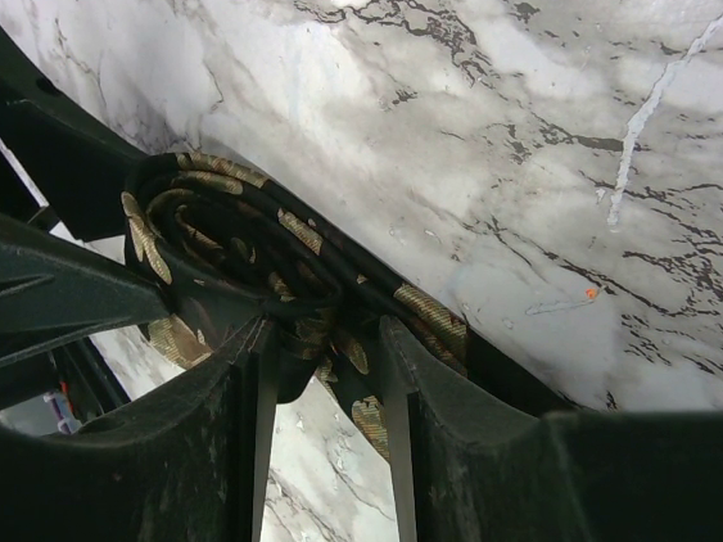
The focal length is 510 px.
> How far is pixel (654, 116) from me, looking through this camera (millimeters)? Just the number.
95
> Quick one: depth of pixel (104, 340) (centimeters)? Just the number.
35.8
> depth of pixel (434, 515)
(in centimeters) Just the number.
5.9
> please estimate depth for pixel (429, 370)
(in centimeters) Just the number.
9.8
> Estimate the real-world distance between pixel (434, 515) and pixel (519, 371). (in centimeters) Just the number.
7.7
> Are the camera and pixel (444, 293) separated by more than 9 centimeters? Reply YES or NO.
YES
